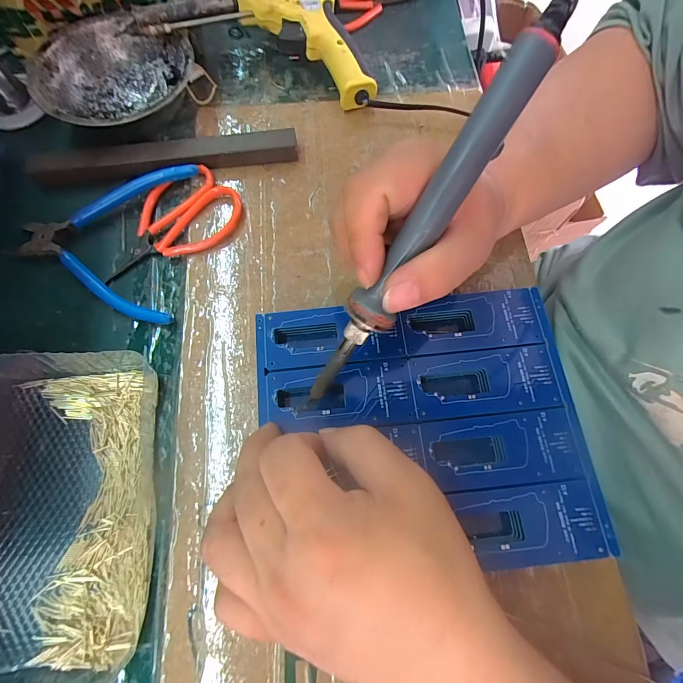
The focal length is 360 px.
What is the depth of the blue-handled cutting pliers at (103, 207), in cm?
27.4
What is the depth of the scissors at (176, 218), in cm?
28.2
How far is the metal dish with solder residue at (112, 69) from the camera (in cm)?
31.0
